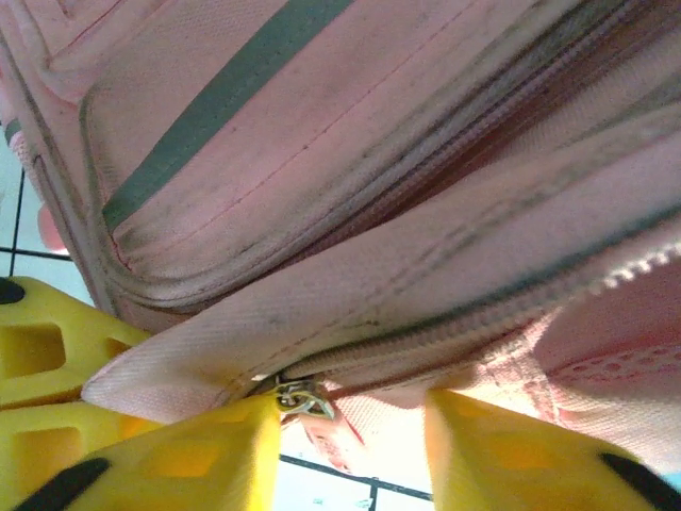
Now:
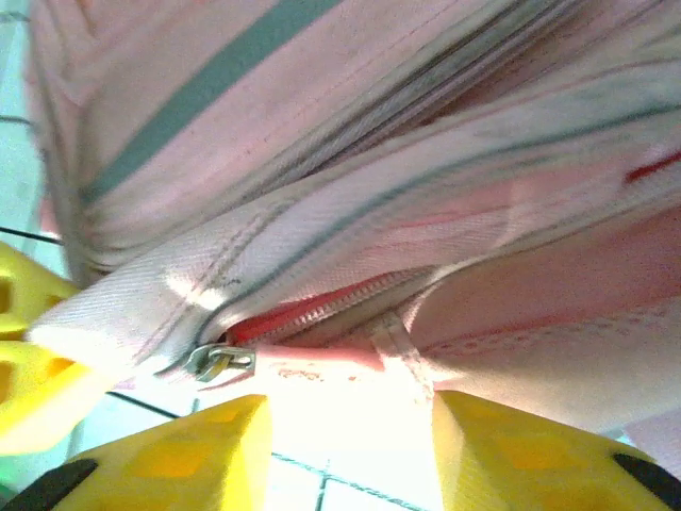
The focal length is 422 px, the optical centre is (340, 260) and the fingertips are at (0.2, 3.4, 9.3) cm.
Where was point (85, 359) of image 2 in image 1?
[155, 413]
